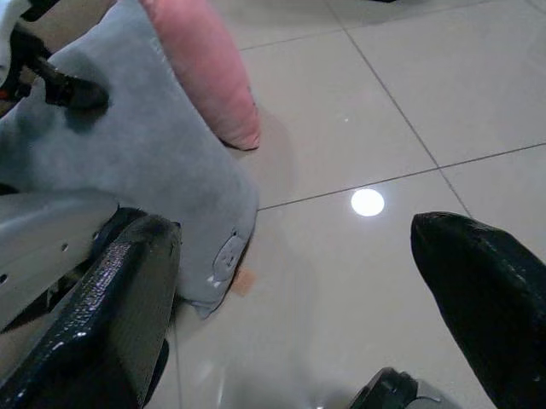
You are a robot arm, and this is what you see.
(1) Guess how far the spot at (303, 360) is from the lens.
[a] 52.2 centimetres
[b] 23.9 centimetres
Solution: [a] 52.2 centimetres
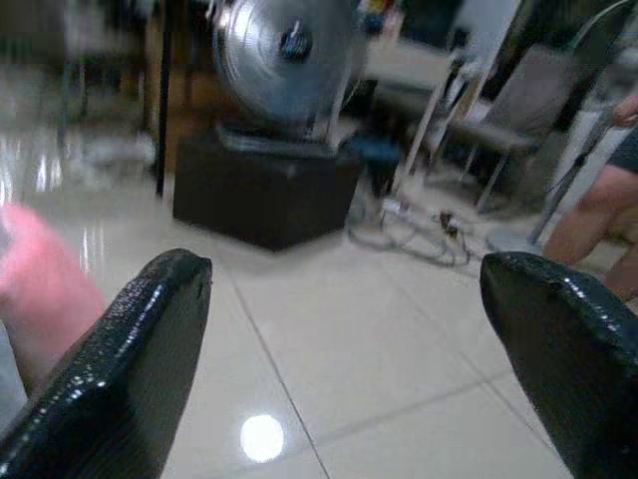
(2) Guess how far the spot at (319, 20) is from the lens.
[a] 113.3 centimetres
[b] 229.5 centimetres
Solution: [a] 113.3 centimetres
